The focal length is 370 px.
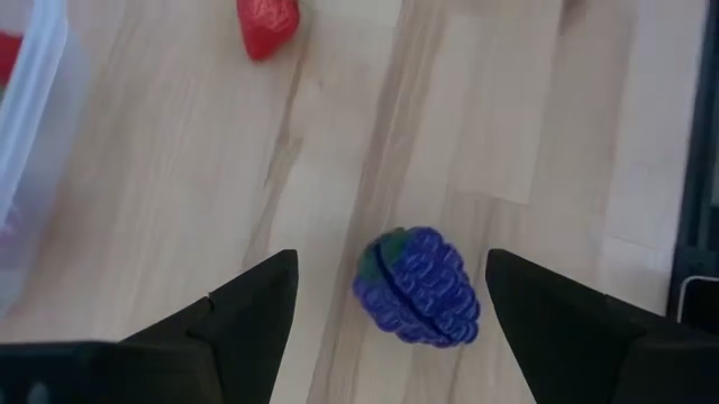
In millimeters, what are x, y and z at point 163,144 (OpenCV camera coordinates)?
(-102, -31, 186)

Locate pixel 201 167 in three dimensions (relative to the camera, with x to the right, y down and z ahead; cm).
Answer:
(-8.3, -1.9, 18.6)

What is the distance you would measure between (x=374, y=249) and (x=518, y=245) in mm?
88

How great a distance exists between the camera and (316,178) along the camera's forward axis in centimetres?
19.1

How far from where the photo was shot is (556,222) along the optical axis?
199 mm

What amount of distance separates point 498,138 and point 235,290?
0.170 meters

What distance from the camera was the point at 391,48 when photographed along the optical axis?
0.202 meters

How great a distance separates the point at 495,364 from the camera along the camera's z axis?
188 mm

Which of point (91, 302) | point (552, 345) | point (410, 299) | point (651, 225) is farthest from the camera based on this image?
point (651, 225)

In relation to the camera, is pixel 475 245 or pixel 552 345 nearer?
pixel 552 345

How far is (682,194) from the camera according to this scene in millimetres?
207

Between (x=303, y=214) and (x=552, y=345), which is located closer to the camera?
(x=552, y=345)

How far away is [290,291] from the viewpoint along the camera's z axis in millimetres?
96

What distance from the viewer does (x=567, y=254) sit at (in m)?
0.198

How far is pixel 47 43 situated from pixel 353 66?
0.429ft

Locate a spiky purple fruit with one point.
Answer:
[417,287]

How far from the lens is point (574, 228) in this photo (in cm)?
20.0

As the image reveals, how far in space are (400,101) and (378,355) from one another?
134mm
